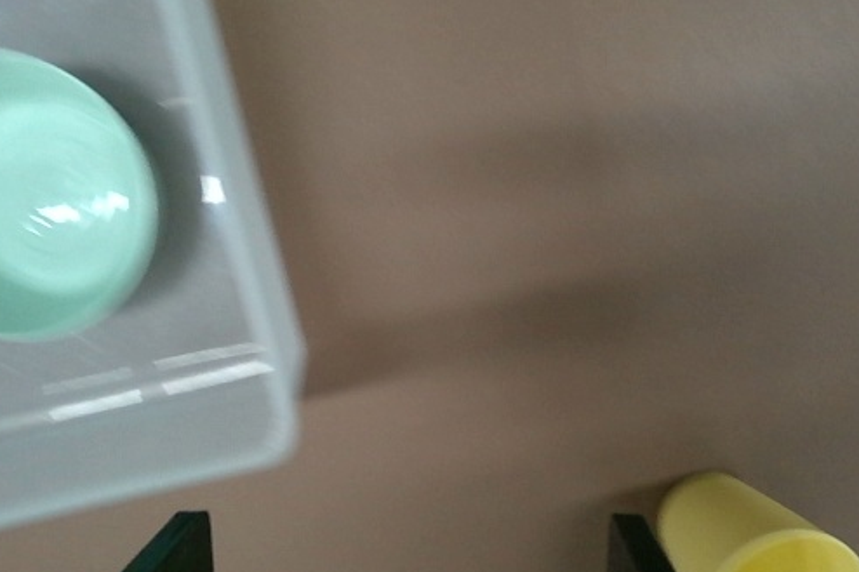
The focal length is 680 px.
Splitting the image down the middle, would the left piece hold less or more of the cup seen at (734, 545) than the right piece?
(a) more
(b) less
=> b
Seen from the wrist camera, if the gripper carried a box over to the cup seen at (734, 545), which way would the gripper move, left or right?
(a) right
(b) left
=> a
